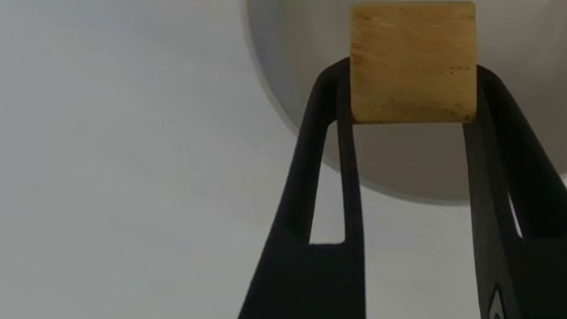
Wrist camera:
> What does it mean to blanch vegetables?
Boil briefly, then chill in iced water
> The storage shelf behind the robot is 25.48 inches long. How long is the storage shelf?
25.48 inches
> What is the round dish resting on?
A plain, pale surface
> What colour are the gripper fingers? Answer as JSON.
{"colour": "black"}
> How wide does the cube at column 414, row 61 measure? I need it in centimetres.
Approx. 2.7 cm
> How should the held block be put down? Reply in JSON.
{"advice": "Lower it into the round dish before opening the fingers, so it doesn't drop or bounce."}
